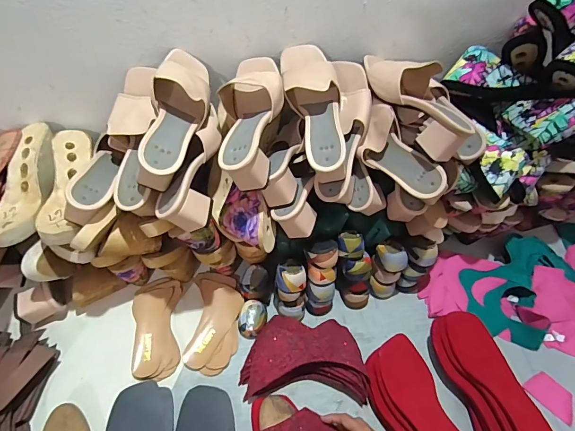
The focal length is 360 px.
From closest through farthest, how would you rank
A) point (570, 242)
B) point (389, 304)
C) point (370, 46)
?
point (370, 46), point (389, 304), point (570, 242)

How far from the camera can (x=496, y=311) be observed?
69.0 centimetres

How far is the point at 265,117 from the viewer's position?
0.520 meters

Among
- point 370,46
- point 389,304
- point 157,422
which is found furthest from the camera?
point 389,304

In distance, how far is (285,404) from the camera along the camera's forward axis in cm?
57.2

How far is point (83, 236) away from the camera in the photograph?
521mm

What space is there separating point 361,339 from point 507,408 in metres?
0.237

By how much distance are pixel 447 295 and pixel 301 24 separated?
56.0 centimetres

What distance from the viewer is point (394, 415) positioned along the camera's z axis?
55.5 centimetres

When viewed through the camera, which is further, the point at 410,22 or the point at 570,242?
the point at 570,242

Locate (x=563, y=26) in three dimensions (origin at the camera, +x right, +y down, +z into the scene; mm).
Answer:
(395, -271, 521)

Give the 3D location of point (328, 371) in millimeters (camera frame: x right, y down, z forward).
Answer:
(67, 257, 597)

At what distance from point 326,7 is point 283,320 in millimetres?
522

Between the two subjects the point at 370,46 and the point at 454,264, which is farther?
the point at 454,264

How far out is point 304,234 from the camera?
576 mm

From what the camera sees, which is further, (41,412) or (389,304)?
(389,304)

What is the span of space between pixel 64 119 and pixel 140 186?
25.8cm

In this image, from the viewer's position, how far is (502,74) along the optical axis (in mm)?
618

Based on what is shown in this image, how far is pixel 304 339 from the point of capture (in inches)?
24.06

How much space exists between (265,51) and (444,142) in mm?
319

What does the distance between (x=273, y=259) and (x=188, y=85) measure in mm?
330

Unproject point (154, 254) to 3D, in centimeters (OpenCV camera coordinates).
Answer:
(-22.5, 6.5, 61.6)

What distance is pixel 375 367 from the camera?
1.931 feet
